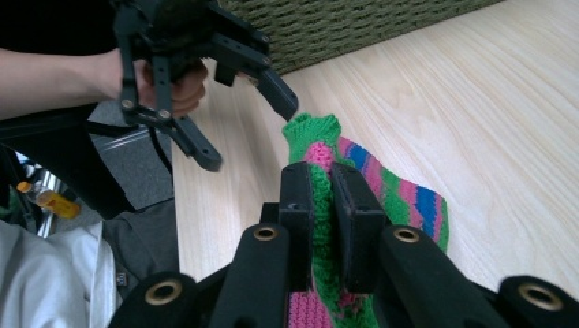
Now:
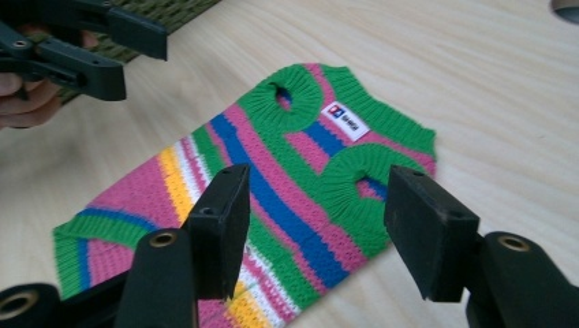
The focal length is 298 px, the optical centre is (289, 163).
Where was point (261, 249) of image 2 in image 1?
hidden
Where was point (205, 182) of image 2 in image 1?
hidden
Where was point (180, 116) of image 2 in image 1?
[400, 128]
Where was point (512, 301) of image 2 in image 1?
on the gripper
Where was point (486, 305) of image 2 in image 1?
on the gripper
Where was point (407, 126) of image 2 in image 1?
out of view
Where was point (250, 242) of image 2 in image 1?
hidden
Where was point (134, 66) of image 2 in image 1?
[346, 61]
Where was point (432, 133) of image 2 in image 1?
out of view
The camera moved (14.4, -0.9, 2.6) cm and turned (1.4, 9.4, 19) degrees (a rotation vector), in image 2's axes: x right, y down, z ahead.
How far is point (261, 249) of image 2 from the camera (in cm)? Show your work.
Same point in image 1: hidden, so can't triangulate
Depth ~ 18.1 cm
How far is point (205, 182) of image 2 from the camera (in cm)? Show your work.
Same point in image 1: hidden, so can't triangulate
Depth ~ 22.0 cm
